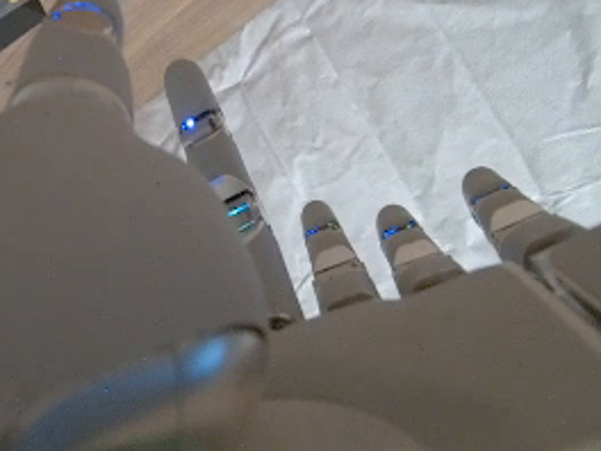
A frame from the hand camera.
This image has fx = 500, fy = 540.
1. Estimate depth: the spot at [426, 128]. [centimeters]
58.5
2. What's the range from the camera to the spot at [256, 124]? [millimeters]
649
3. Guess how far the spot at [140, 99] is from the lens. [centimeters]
67.2
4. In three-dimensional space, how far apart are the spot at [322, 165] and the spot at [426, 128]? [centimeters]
12.7
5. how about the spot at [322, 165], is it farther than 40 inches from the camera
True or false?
False
